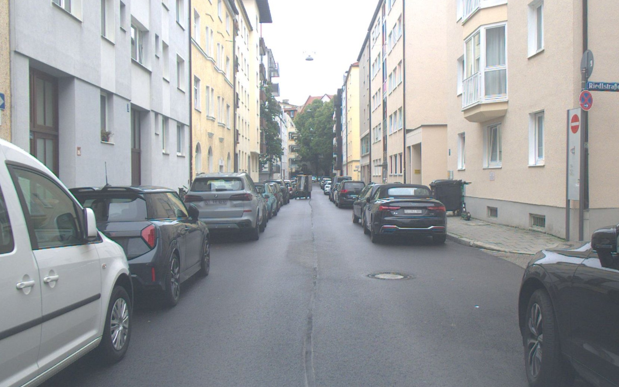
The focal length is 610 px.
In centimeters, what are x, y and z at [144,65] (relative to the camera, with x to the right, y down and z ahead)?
(-594, -442, 2192)

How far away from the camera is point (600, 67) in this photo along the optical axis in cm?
1343

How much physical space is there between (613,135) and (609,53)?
69.0 inches

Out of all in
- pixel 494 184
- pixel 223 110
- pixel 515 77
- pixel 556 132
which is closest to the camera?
pixel 556 132

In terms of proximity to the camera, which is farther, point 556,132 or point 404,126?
point 404,126

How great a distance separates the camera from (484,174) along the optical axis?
67.0 ft

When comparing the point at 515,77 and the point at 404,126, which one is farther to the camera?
the point at 404,126

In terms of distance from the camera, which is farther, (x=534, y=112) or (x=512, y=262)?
(x=534, y=112)

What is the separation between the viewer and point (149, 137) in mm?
22025

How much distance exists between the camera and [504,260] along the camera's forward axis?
11.3 metres

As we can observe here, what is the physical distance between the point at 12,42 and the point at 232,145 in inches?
1314

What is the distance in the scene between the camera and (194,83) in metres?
30.7

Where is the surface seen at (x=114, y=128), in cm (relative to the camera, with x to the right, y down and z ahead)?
(-569, -182, 1783)

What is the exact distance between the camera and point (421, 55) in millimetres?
35717

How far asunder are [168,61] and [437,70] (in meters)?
17.4

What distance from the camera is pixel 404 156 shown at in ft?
122

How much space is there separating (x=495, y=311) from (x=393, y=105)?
35299 mm

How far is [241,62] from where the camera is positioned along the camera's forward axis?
170ft

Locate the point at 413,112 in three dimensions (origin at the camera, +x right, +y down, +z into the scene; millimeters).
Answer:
(6195, -4577, 35798)

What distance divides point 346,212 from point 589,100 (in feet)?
59.2

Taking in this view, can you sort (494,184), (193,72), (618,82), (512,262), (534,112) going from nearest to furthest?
(512,262)
(618,82)
(534,112)
(494,184)
(193,72)

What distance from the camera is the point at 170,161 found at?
82.0ft

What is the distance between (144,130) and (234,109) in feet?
80.4
